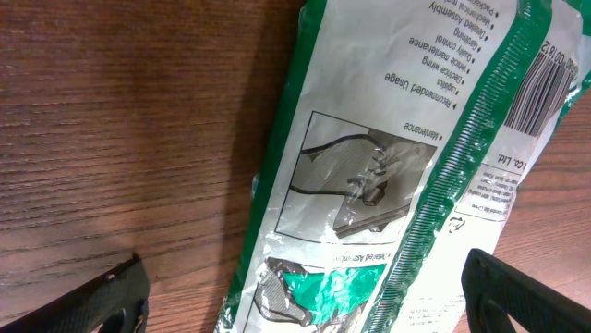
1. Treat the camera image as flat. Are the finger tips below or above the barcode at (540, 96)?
below
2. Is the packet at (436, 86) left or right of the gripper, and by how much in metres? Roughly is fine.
right by 0.05
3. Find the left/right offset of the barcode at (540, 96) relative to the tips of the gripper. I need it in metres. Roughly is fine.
right by 0.09
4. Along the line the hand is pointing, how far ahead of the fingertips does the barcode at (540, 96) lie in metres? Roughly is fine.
0.04
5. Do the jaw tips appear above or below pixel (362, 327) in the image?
above
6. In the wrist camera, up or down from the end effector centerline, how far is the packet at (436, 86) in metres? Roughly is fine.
up by 0.05
